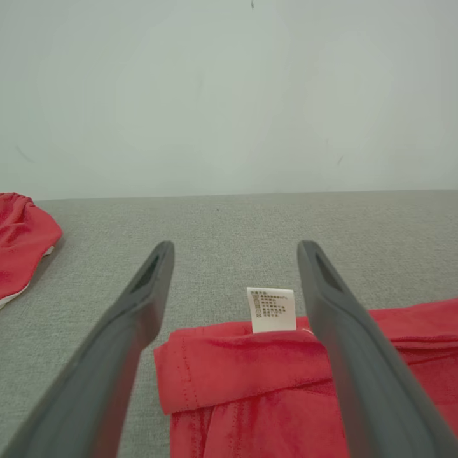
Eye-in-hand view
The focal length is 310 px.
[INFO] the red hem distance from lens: 16.5 centimeters
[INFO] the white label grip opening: 2.5 centimeters
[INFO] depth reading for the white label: 17.4 centimeters
